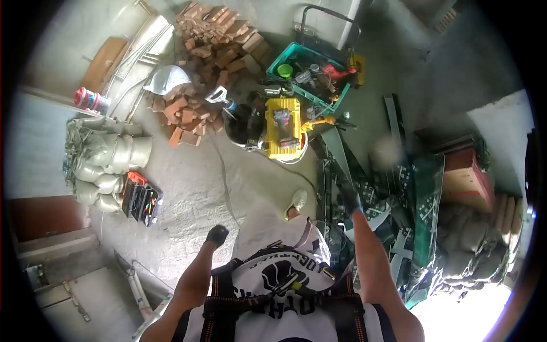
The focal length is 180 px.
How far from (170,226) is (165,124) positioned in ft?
3.504

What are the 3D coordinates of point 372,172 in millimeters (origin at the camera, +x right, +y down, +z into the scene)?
(859, -1, 1303)

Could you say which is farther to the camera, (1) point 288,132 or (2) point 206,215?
(2) point 206,215

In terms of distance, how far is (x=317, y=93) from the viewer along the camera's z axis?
3.796 ft

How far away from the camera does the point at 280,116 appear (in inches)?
36.74

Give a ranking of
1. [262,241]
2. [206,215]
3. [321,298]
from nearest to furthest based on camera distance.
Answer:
[321,298] → [262,241] → [206,215]

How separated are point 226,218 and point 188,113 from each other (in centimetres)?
100.5

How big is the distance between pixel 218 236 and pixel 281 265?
1.364ft

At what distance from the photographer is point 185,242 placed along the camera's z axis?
151.5cm

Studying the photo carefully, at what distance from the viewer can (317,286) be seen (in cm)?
25.8

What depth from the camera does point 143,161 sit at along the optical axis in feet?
4.938

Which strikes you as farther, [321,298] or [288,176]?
[288,176]

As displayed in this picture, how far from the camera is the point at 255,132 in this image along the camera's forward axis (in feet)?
3.594

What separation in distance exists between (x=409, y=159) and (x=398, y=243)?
0.677m

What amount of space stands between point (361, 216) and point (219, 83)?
1516 millimetres

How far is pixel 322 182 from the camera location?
137.8cm

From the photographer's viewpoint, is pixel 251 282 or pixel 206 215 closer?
pixel 251 282

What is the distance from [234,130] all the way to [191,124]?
1.644 feet

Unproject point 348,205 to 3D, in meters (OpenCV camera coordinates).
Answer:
(0.627, 0.260, 1.295)

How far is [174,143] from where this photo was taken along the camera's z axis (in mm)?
1548

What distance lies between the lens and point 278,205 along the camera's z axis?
56.70 inches

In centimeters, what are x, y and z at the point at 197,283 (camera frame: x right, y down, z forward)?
(-18.1, 27.2, 33.9)

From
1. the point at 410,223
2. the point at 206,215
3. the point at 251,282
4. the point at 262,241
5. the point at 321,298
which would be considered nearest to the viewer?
the point at 321,298
